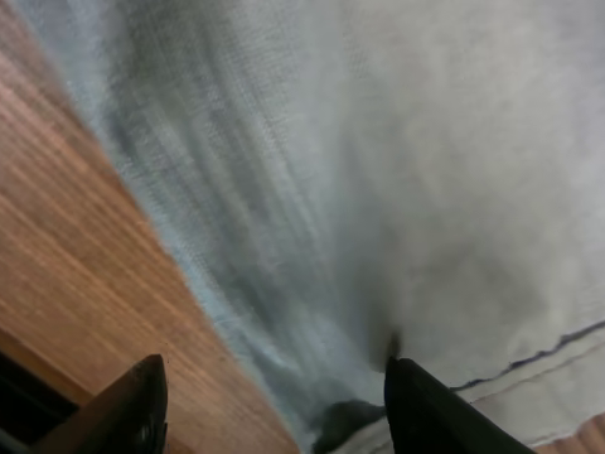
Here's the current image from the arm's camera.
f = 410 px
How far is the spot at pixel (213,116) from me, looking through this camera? Close to 85 millimeters.
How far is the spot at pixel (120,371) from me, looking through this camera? Close to 130 millimeters.
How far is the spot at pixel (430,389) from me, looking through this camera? Close to 75 millimeters.
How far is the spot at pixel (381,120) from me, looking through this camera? Close to 88 millimeters.
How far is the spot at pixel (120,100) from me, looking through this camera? Close to 82 millimeters.
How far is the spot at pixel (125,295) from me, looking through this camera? Close to 116 millimeters.
